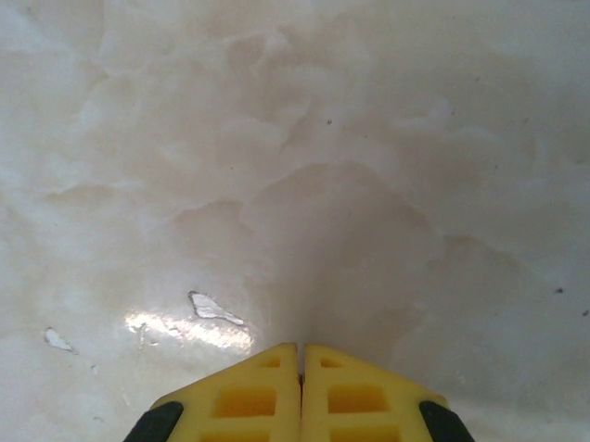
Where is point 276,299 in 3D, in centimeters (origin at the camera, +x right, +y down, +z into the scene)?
(-0.5, 2.1, 9.7)

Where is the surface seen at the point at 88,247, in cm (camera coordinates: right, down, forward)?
(-6.0, 0.8, 10.5)

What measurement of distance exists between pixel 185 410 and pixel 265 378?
17 millimetres

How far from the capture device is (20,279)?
11.0 centimetres

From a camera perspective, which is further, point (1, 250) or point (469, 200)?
point (1, 250)

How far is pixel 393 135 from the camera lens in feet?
0.284

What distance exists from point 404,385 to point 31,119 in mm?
117

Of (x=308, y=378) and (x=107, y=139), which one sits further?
(x=107, y=139)

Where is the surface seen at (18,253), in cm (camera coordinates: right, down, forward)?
(-8.4, 1.0, 10.9)

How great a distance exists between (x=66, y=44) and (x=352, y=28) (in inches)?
2.96

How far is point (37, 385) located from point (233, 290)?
0.076 meters

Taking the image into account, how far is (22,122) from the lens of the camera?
10.2cm

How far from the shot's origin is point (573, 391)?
8.8 cm

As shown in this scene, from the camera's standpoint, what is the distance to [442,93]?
0.274 feet

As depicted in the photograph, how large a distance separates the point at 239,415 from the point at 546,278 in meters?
0.076

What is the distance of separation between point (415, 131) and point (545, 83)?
2.9 cm

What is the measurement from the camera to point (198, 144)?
0.310 ft

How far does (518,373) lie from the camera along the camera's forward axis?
0.090m

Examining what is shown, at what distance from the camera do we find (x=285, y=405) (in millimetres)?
63

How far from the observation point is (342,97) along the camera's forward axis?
3.43 inches

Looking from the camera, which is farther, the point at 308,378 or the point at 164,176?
the point at 164,176
